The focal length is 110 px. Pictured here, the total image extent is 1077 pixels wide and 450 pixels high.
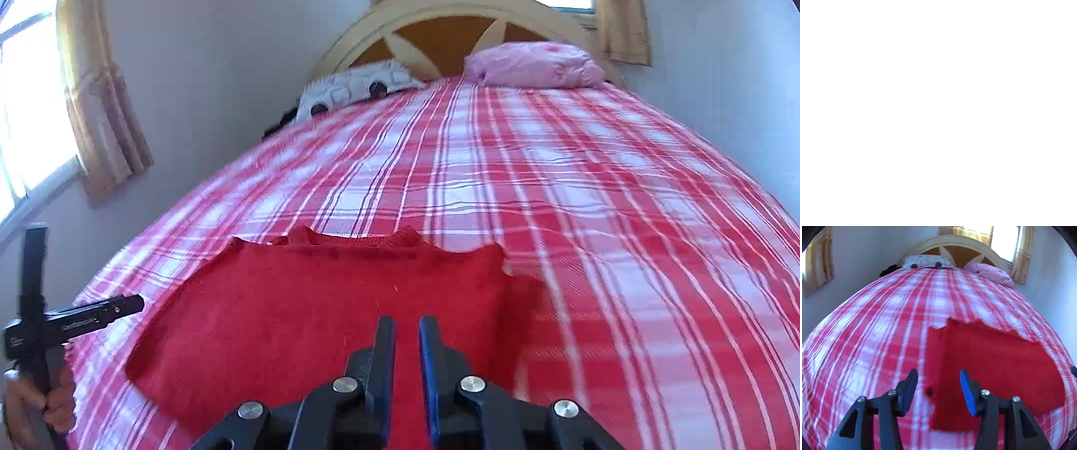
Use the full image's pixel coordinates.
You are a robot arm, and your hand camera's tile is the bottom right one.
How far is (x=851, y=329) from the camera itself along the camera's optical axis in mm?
243

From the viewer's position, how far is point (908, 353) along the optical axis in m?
0.221

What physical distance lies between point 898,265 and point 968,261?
106.1 cm

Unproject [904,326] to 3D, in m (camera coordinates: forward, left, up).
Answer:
(0.280, 0.094, 0.030)

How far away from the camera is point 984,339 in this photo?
0.268 metres

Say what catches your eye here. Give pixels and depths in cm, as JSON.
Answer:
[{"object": "wooden headboard", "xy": [959, 250], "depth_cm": 119.2}, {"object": "red knitted garment", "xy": [994, 361], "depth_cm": 22.2}, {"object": "pink pillow", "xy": [993, 273], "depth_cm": 99.6}, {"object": "patterned pillow", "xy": [927, 261], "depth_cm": 98.7}]

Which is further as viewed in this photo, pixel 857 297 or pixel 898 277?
pixel 898 277

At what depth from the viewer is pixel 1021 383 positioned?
18.2 cm

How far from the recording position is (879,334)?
250 mm

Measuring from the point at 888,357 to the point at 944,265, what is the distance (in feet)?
4.010

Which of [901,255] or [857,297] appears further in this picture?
[901,255]

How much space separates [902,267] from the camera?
98.7 centimetres

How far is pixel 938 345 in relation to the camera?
0.772 feet

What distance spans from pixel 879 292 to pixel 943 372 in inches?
18.74

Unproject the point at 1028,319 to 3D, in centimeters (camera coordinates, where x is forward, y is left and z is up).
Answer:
(46.1, -50.3, 11.5)

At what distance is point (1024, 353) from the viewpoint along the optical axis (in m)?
0.254

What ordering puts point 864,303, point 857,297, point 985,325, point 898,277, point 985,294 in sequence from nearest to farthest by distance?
point 985,325
point 864,303
point 857,297
point 985,294
point 898,277

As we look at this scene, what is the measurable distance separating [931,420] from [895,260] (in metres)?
1.920
